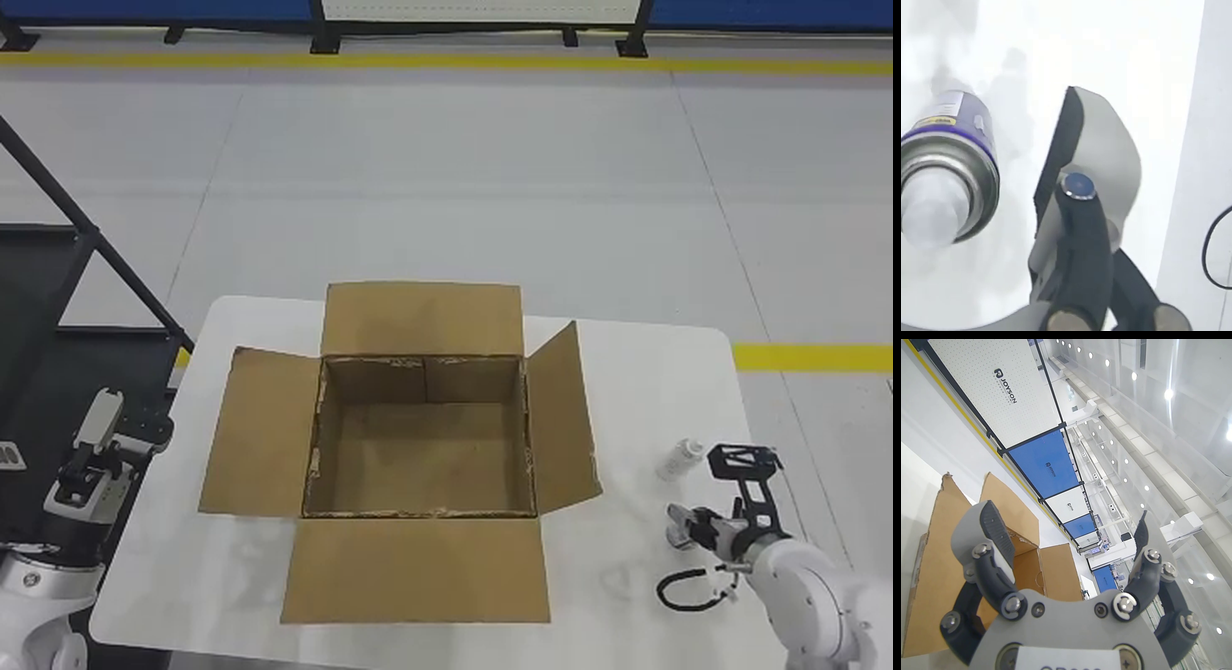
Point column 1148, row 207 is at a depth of 9.3 inches.
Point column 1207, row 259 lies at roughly 39.4 inches from the camera.
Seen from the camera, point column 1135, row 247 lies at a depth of 9.5 inches.
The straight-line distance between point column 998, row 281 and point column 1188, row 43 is 7.4 inches.
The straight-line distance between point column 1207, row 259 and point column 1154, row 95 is 34.2 inches.
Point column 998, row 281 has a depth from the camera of 9.3 inches.
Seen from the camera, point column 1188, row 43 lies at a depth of 8.4 inches.
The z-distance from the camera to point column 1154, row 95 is 8.6 inches.
